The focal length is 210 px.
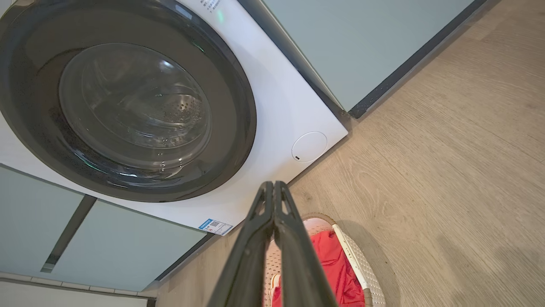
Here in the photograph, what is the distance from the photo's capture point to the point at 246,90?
0.446 metres

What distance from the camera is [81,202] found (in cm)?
57.2

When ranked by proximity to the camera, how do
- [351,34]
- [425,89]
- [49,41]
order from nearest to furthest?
[49,41]
[351,34]
[425,89]

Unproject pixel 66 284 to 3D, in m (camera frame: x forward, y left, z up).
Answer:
(0.817, 0.849, -0.548)

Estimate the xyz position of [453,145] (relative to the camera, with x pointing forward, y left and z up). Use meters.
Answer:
(0.466, -0.415, 0.015)

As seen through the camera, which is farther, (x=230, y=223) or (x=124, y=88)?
(x=230, y=223)

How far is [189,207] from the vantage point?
26.52 inches

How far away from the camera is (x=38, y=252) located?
0.652 m

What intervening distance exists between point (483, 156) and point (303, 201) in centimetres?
45.2

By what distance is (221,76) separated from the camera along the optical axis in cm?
42.7

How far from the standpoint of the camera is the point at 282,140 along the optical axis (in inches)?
23.71

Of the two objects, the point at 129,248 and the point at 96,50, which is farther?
the point at 129,248

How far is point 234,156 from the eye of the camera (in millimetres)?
547

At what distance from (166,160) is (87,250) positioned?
50.0cm

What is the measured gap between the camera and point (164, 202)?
0.600 m

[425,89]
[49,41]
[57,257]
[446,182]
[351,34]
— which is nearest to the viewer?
[49,41]

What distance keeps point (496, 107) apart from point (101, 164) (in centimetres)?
92.7

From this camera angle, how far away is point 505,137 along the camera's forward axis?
40.4 centimetres

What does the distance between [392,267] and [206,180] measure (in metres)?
0.488

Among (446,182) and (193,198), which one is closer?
(446,182)

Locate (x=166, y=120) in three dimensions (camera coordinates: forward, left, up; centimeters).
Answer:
(51.0, 25.5, 7.6)

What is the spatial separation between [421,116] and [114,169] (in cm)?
81.1

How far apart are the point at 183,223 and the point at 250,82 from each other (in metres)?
0.536
